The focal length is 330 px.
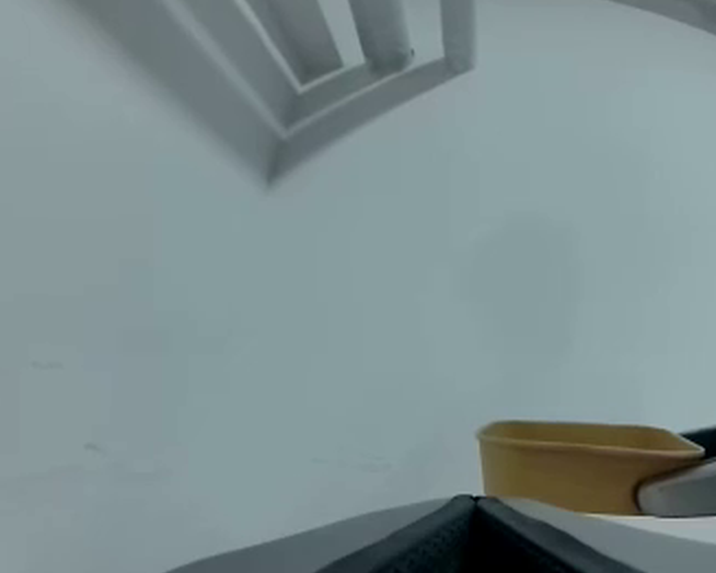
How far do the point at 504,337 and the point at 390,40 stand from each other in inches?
35.16

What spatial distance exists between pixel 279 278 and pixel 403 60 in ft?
2.44

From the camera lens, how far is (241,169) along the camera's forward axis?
0.89m

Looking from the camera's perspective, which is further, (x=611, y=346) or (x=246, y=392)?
(x=246, y=392)

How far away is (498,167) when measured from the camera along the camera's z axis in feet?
2.56

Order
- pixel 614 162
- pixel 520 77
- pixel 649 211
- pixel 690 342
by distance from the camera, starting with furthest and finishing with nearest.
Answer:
pixel 520 77, pixel 614 162, pixel 649 211, pixel 690 342

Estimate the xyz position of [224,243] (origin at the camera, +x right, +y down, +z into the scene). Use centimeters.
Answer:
(-33.0, -10.7, 84.9)

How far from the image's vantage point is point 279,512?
2.489ft

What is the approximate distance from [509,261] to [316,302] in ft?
1.57

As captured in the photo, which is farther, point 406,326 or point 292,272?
point 292,272

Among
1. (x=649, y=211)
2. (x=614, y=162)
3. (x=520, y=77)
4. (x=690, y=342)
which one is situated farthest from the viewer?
(x=520, y=77)

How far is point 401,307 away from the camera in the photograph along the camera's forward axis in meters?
0.77

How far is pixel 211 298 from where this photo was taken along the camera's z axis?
2.672 feet

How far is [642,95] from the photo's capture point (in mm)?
701

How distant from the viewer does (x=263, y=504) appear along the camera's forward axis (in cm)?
77.7

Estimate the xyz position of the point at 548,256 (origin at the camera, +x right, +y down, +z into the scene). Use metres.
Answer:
(0.436, -0.082, 0.688)

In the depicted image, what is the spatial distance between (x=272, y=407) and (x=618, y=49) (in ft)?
4.96

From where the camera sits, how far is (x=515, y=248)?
71.8cm

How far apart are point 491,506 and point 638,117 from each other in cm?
112.0

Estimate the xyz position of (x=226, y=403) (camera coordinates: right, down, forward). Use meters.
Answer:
(-0.356, 0.293, 0.861)

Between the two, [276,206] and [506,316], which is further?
[276,206]

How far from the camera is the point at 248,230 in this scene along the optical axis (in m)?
0.95

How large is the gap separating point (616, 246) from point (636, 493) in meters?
0.72
